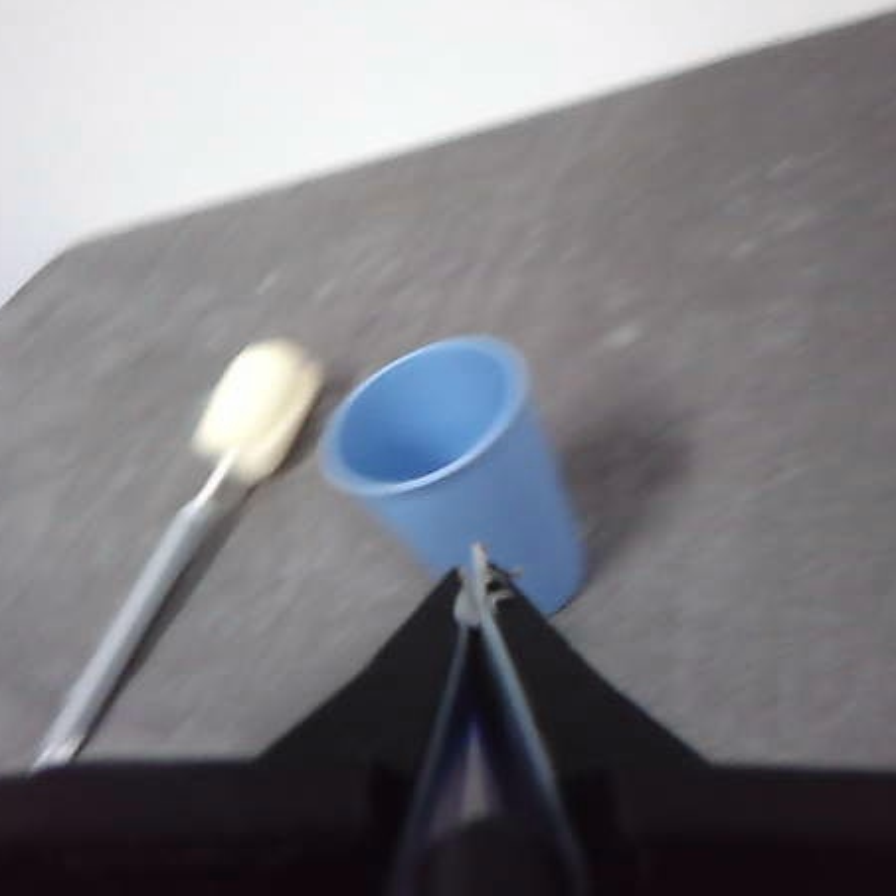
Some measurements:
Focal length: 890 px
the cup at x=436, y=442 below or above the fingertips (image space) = above
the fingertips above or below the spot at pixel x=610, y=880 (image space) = above
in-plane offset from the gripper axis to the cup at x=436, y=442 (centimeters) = left by 1.8 and down by 7.9
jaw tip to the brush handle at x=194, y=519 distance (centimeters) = 41.7
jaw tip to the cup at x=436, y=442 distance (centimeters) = 26.8
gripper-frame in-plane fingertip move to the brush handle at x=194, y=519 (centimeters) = left by 16.0 and down by 16.5
